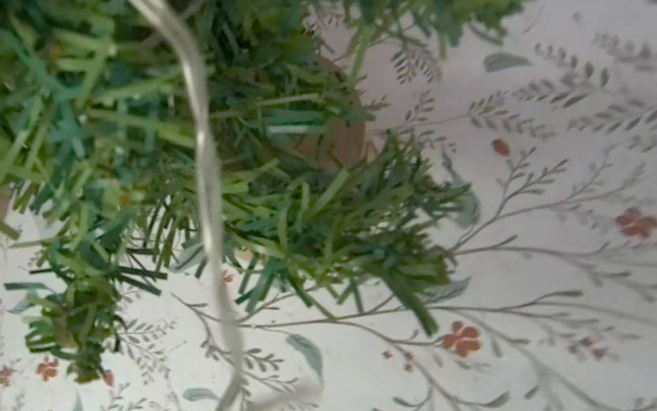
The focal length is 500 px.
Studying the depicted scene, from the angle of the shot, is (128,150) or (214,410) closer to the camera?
(128,150)

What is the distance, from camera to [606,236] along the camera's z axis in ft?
0.935

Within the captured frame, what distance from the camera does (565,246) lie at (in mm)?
286

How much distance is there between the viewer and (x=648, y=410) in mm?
260

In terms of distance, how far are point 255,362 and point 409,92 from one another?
0.172 metres

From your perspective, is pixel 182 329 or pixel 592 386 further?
pixel 182 329

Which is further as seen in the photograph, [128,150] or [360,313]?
[360,313]

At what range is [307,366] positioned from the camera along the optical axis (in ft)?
0.914

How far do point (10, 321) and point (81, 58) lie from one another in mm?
295

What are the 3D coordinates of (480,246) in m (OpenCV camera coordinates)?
(0.071, 0.020, 0.290)

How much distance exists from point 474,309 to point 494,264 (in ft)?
0.077

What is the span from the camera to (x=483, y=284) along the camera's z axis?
0.284 metres

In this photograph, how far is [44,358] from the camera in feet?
0.965

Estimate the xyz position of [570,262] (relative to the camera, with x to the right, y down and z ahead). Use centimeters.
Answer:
(10.6, 2.5, 28.3)

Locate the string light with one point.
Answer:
[196, 99]

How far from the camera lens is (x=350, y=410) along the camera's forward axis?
0.270 meters

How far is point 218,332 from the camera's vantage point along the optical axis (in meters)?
0.290

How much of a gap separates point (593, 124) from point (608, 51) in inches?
1.56
